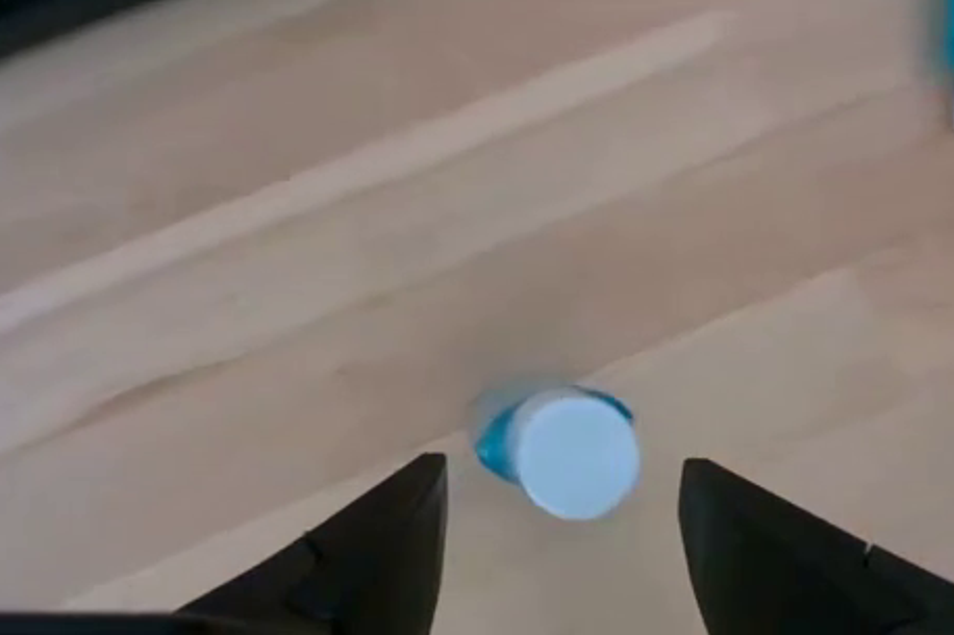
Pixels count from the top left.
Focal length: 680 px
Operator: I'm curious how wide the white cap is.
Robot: My estimate is 2.3cm.
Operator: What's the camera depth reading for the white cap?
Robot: Around 12.2cm.
